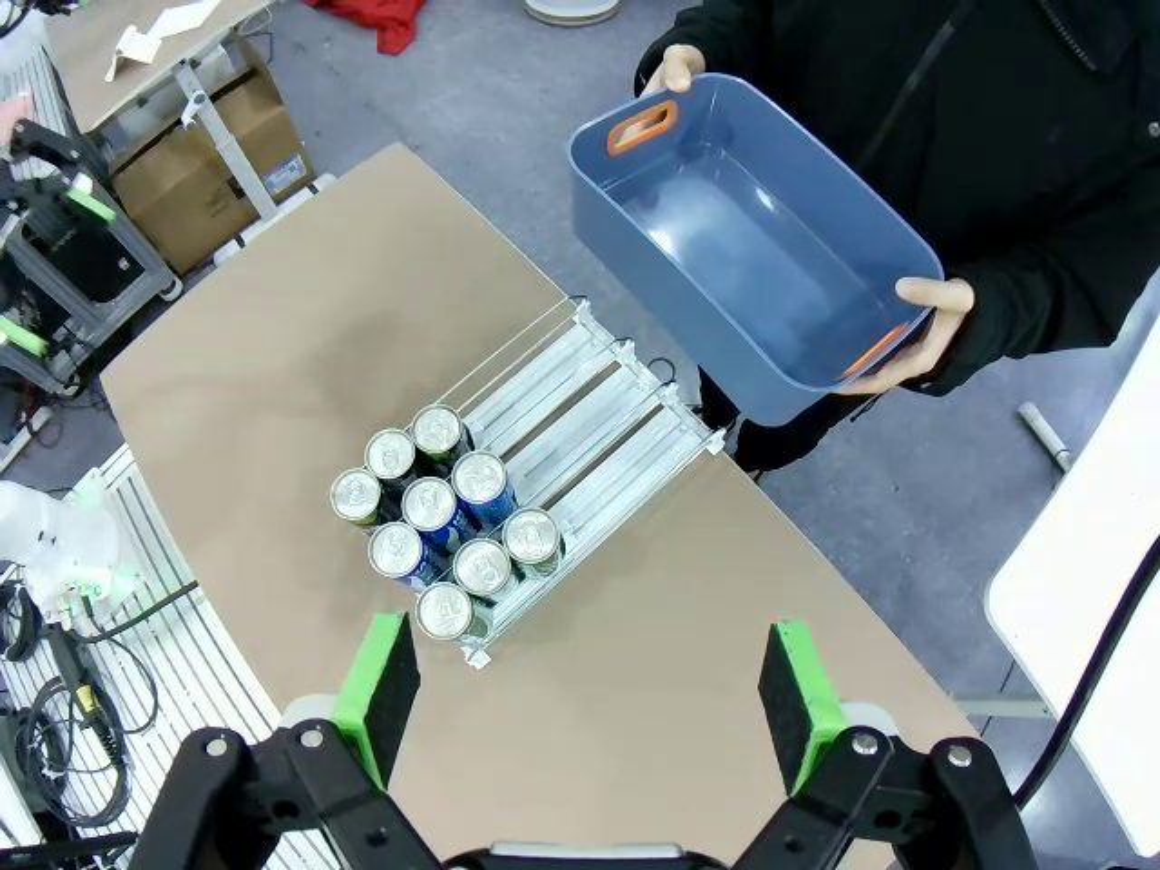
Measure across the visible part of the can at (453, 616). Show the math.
Real size ≈ 4.9 cm
Opposite edges: (453, 584), (453, 638)
Apparent size = 638 - 584 = 54 px
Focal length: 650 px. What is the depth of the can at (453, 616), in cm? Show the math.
Depth = focal length * real size / apparent size = 650 * 4.9 / 54 = 59.0 cm
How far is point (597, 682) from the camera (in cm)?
67.6
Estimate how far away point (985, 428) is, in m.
1.750
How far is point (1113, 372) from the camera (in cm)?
179.9
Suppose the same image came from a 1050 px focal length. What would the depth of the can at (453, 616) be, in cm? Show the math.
Depth = focal length * real size / apparent size = 1050 * 4.9 / 54 = 95.3 cm
